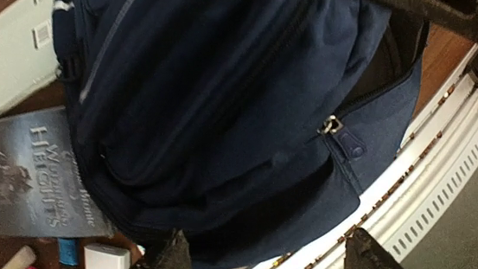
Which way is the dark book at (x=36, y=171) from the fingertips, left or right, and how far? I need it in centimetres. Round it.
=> About 27 centimetres left, I think.
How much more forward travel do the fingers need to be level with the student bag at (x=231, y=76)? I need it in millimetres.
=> 30 millimetres from the fingertips.
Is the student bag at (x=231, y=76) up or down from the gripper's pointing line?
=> You'd move up.
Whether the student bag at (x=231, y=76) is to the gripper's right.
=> no
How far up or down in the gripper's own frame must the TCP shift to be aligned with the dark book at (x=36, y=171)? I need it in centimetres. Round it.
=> It's 10 centimetres down in the gripper's frame.
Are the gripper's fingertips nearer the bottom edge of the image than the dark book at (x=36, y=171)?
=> Yes.
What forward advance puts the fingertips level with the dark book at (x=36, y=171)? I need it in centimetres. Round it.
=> Around 13 centimetres to go.
